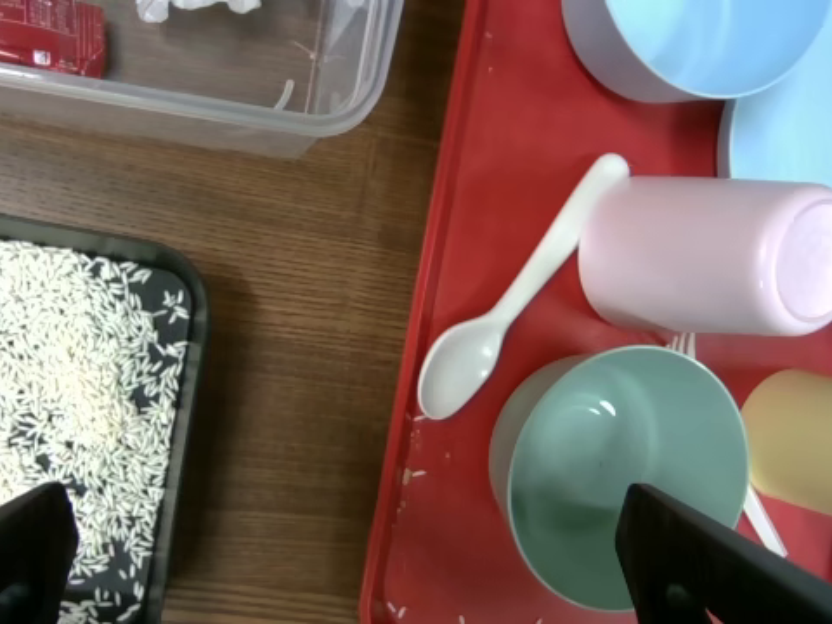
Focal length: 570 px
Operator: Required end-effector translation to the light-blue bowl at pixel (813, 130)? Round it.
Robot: 0.25 m to the right / 0.03 m up / 0.25 m forward
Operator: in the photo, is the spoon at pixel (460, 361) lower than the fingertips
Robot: no
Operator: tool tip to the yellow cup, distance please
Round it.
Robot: 0.29 m
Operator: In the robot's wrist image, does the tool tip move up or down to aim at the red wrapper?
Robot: up
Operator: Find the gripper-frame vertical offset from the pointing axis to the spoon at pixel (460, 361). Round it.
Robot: 0.07 m down
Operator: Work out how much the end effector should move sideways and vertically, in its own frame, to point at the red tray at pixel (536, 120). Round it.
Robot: 0.09 m to the right / 0.04 m up
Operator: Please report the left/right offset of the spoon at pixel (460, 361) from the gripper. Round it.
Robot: 0.05 m to the right
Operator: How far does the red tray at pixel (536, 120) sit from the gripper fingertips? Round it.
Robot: 0.24 m
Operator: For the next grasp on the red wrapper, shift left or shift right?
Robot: left
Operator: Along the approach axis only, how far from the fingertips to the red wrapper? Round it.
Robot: 0.19 m
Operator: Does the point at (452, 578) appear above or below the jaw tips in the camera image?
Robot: below
